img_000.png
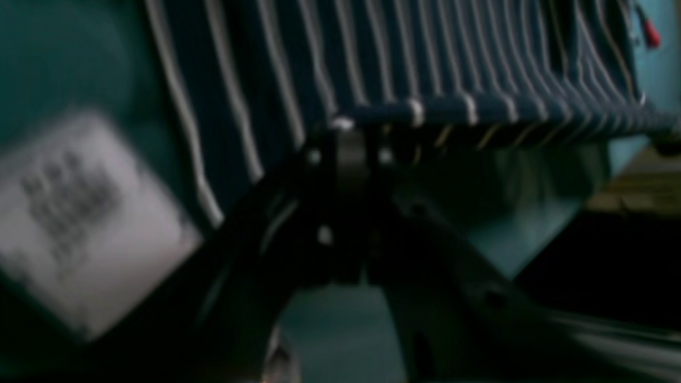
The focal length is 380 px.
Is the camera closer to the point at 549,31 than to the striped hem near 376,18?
no

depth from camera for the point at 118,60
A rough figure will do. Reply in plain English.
14 cm, roughly.

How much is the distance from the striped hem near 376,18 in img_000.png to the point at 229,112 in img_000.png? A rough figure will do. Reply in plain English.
About 12 cm apart.

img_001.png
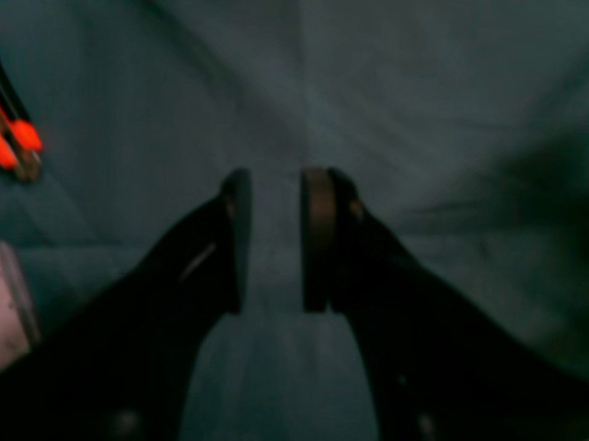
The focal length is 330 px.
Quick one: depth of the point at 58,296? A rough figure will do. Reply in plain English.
The depth is 22 cm.

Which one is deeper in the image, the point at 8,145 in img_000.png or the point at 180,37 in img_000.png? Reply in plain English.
I think the point at 180,37 in img_000.png.

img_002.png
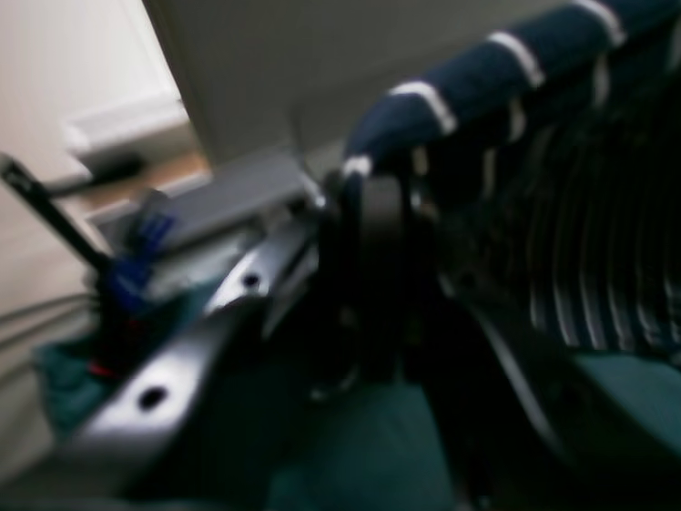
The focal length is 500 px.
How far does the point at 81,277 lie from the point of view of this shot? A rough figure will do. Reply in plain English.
Around 54 cm.

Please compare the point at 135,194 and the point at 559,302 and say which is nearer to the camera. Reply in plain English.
Should be the point at 559,302.

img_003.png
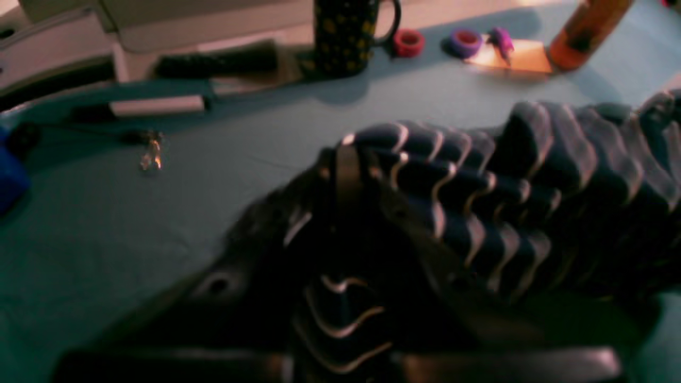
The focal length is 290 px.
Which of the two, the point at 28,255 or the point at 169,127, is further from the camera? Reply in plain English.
Looks like the point at 169,127.

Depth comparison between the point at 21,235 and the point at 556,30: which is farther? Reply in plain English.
That would be the point at 556,30.

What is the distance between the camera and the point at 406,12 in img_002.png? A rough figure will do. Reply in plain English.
The depth is 50 cm.

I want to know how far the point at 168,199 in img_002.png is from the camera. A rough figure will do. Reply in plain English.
That's 54 cm.

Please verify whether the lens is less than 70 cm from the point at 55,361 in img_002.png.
yes

